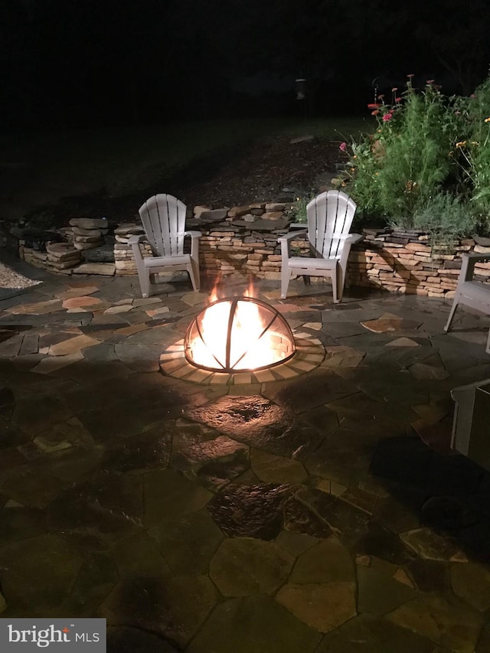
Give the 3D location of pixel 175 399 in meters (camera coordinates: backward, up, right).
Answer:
(-3.20, -0.46, -0.43)

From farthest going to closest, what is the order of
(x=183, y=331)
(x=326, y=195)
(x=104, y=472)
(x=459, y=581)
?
1. (x=326, y=195)
2. (x=183, y=331)
3. (x=104, y=472)
4. (x=459, y=581)

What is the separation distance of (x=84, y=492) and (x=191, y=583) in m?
0.75

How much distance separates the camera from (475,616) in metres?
1.71

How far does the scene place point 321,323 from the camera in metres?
4.50

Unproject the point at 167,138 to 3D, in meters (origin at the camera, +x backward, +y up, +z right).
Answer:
(-11.53, 4.22, -1.75)

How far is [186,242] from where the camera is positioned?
252 inches

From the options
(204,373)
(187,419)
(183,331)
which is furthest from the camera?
(183,331)

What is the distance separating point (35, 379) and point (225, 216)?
3.43m

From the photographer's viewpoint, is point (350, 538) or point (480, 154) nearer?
point (350, 538)

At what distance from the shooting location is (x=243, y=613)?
5.75 feet

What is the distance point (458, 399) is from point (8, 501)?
6.89 ft

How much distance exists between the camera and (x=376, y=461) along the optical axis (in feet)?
8.30

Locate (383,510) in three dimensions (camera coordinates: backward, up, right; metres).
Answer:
(-2.20, -0.79, 0.59)

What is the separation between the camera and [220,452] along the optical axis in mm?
2645

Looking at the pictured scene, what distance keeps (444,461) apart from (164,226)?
163 inches

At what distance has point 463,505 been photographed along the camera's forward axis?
7.23 feet

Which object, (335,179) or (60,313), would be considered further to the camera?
(335,179)

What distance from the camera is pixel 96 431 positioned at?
9.38 ft

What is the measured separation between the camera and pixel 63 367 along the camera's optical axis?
3686mm

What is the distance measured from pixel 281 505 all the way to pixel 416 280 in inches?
142

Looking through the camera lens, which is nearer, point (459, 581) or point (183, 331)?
point (459, 581)

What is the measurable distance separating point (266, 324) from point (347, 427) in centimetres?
118
